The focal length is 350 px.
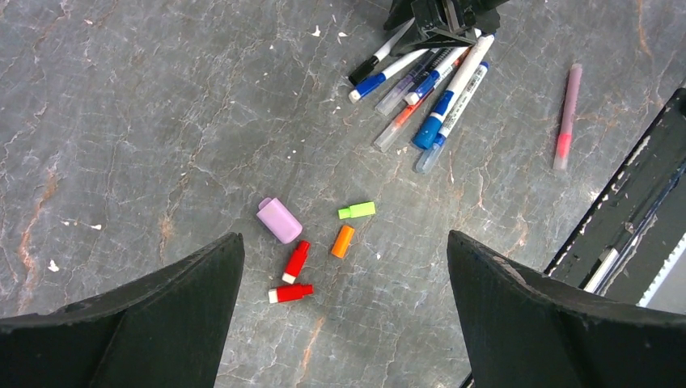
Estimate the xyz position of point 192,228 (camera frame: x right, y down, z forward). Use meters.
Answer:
(-0.142, 0.030, 0.317)

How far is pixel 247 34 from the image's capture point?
1.065 ft

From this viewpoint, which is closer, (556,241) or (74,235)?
(74,235)

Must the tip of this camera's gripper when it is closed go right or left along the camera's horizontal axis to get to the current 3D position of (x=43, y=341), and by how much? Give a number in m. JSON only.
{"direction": "left", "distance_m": 0.043}

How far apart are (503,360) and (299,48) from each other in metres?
0.315

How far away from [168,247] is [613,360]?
0.330 m

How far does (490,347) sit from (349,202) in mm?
247

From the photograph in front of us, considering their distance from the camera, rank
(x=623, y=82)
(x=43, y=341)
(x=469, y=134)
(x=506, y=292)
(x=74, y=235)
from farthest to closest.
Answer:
(x=623, y=82) → (x=469, y=134) → (x=74, y=235) → (x=506, y=292) → (x=43, y=341)

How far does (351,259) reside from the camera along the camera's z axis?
0.344 meters

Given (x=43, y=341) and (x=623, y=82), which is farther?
(x=623, y=82)

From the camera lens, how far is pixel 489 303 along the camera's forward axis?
0.337 ft

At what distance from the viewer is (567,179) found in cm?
38.9

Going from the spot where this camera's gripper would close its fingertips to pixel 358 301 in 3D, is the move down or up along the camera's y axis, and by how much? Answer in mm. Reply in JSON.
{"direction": "down", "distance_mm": 87}

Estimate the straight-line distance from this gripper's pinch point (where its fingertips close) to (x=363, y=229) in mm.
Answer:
198

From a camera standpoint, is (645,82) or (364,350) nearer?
(364,350)

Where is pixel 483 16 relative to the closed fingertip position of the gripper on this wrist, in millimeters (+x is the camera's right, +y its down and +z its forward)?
(99, -147, 99)

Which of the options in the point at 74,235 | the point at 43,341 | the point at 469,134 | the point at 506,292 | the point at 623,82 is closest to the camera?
the point at 43,341

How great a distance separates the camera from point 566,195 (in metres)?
0.389

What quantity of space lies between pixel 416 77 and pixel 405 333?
0.259 meters

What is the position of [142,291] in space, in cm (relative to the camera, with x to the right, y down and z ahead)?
(-5.1, 2.4, 8.5)

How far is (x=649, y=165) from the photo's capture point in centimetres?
40.8

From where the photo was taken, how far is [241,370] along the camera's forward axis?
0.326 m

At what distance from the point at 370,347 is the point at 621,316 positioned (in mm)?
317

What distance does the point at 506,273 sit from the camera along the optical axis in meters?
0.096

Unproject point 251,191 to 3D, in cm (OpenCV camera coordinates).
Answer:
(-9.0, -0.3, 32.7)

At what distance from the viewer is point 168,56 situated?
12.29 inches
